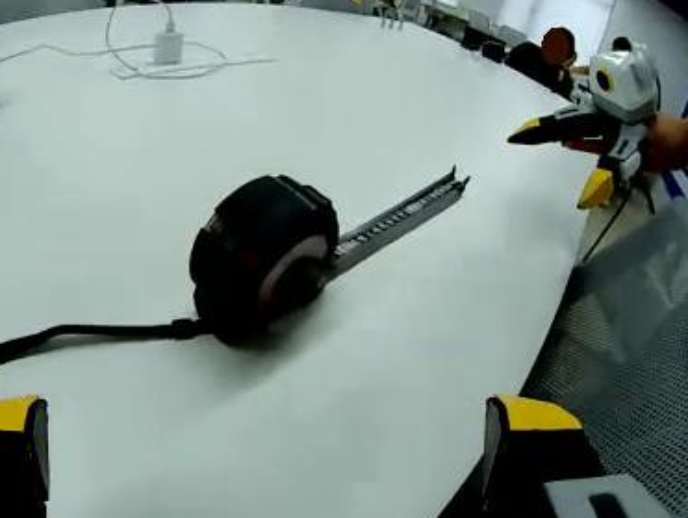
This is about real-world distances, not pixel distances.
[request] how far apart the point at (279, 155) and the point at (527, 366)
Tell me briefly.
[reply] Roughly 30.5 cm.
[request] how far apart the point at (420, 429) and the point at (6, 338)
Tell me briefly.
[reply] Roughly 24.9 cm.
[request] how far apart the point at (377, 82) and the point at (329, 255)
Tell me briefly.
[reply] Roughly 57.4 cm.
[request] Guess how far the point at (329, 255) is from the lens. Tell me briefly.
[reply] Around 23.2 cm.
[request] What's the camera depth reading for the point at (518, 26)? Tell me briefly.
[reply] 457.9 cm from the camera.
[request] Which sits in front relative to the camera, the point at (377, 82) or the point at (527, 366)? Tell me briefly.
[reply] The point at (527, 366) is nearer the lens.
